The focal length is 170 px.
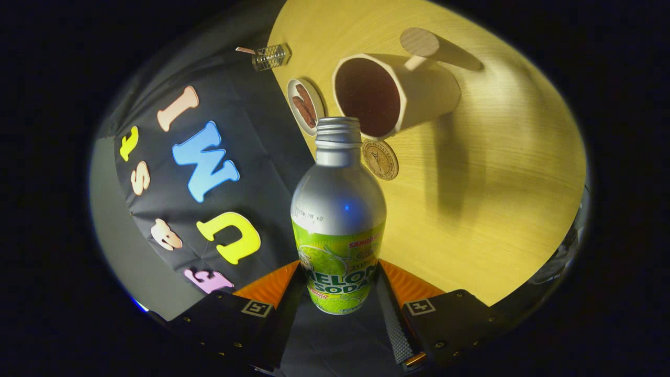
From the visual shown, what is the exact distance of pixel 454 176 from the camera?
181mm

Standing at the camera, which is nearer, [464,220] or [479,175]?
[479,175]

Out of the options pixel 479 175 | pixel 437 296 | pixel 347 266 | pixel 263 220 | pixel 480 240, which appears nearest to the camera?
pixel 437 296

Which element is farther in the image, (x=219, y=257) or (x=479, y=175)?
(x=219, y=257)

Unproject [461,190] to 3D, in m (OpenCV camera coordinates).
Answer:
(0.154, -0.007, 0.180)

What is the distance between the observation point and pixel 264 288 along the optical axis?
0.089 m

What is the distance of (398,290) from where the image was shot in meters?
0.090

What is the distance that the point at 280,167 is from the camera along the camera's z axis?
67.8 centimetres

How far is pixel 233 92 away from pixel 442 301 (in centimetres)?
89.0

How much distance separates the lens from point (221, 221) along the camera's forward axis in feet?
2.100

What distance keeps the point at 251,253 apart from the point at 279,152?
570mm

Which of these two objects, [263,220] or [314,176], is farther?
[263,220]

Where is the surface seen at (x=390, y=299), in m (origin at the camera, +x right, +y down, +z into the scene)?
(0.030, 0.071, 0.081)

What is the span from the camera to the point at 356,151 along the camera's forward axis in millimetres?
91

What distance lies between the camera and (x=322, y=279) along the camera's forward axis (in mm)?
106

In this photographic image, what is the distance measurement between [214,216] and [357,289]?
2.561 ft

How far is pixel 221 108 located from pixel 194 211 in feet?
1.798

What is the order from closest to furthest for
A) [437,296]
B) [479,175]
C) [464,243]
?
[437,296], [479,175], [464,243]

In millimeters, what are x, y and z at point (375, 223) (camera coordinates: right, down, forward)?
(20, 18, 94)

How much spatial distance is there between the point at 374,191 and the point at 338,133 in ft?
0.135

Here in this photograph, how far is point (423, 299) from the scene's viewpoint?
0.227ft

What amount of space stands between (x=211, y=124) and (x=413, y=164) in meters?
0.773

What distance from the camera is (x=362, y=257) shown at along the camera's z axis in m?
0.099
